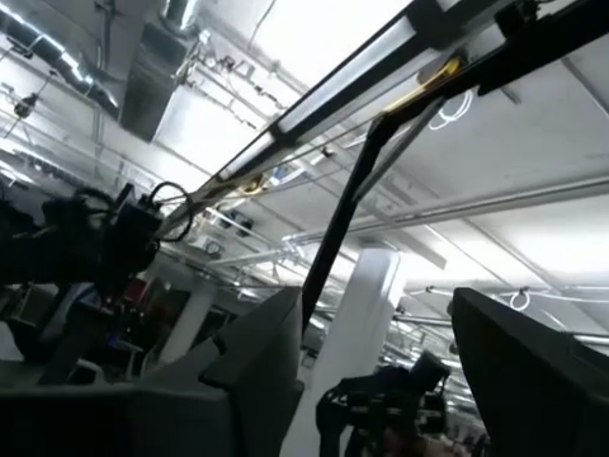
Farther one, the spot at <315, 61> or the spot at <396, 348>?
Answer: the spot at <396, 348>
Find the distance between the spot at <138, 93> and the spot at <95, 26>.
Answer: 0.53 m
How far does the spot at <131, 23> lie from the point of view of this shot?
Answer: 3.01 m
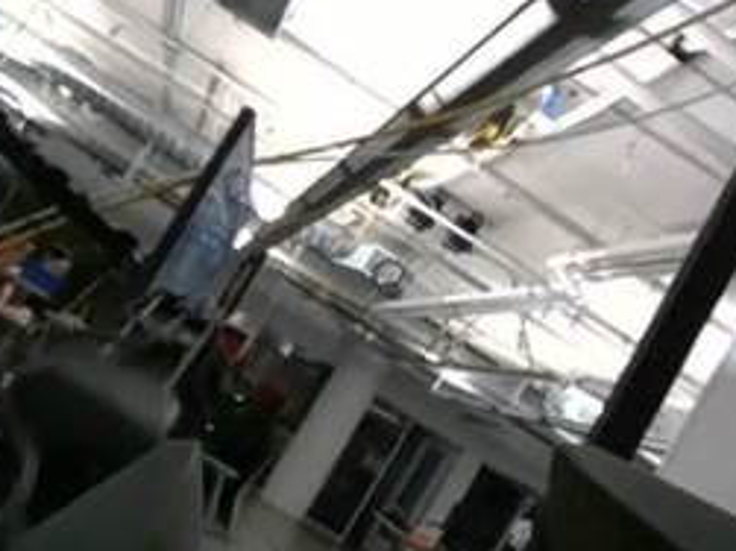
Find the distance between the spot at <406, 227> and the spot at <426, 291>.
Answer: 0.39 m
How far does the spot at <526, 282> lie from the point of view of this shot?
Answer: 5.47 m
